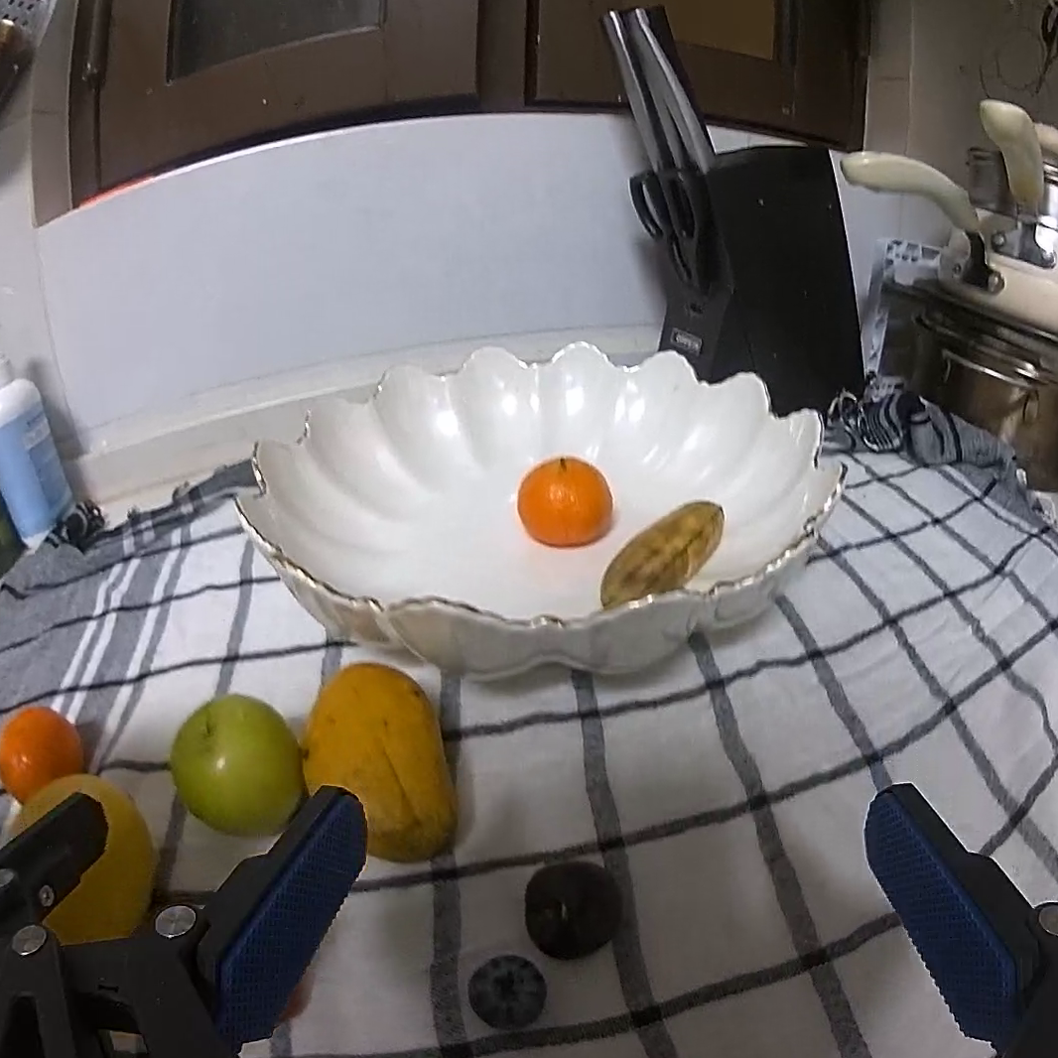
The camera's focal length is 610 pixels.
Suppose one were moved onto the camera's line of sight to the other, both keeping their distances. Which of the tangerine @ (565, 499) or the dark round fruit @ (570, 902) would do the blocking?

the dark round fruit

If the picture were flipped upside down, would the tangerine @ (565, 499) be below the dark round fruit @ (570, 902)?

yes

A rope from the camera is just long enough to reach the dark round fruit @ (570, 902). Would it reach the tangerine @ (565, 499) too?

no

